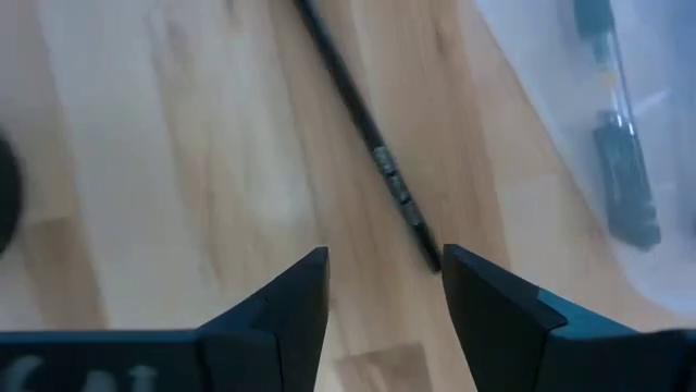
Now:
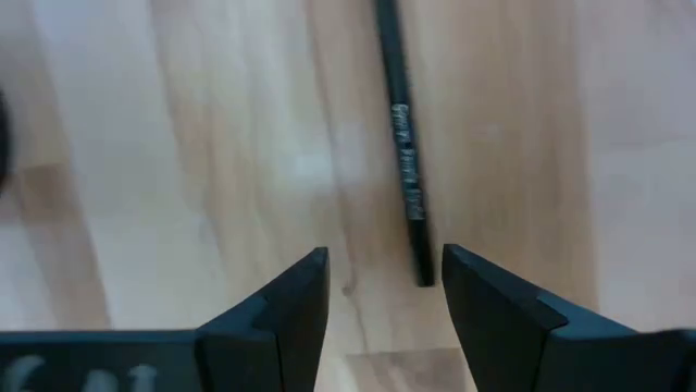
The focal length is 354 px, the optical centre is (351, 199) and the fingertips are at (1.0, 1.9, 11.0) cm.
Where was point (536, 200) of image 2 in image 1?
[466, 223]
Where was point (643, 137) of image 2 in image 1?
[529, 175]
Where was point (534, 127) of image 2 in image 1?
[458, 169]
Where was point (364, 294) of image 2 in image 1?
[342, 305]
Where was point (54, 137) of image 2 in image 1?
[67, 193]
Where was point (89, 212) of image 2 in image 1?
[97, 255]
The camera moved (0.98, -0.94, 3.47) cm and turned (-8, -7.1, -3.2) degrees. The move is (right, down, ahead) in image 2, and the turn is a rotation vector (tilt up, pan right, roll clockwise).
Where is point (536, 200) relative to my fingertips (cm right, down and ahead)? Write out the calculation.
Same point in image 1: (466, 223)
Lens distortion: small
Corrected for the turn = (466, 223) rotated by (8, 7.1, 3.2) degrees = (516, 181)
Disparity in x = 516 - 536 = -20 px
Pixels from centre = 516 - 351 = 165 px
Depth = (focal length * move right - pixels from centre * move ahead) / disparity = (354 * 0.98 - 165 * 3.47) / (-20) = (346.92 - 572.55) / (-20) = -225.63 / (-20) = 11.3 cm
Right of the camera = (x - centre x) * depth / focal length = (536 - 351) * 11.3 / 354 = 5.9 cm
Down from the camera = (y - centre y) * depth / focal length = (200 - 199) * 11.3 / 354 = 0.0 cm
From the fingertips = (right, down, depth) - fingertips = (5.9, 0.0, 11.3) - (1.0, 1.9, 11.0) = (4.9, -1.9, 0.3) cm
Between the fingers? maybe
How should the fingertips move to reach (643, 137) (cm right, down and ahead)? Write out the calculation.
Same point in image 1: (529, 175)
Lens distortion: small
Corrected for the turn = (529, 175) rotated by (8, 7.1, 3.2) degrees = (595, 133)
Disparity in x = 595 - 643 = -48 px
Pixels from centre = 595 - 351 = 244 px
Depth = (focal length * move right - pixels from centre * move ahead) / disparity = (354 * 0.98 - 244 * 3.47) / (-48) = (346.92 - 846.68) / (-48) = -499.76 / (-48) = 10.4 cm
Right of the camera = (x - centre x) * depth / focal length = (643 - 351) * 10.4 / 354 = 8.6 cm
Down from the camera = (y - centre y) * depth / focal length = (137 - 199) * 10.4 / 354 = -1.8 cm
From the fingertips = (right, down, depth) - fingertips = (8.6, -1.8, 10.4) - (1.0, 1.9, 11.0) = (7.6, -3.7, -0.6) cm
Between the fingers? no
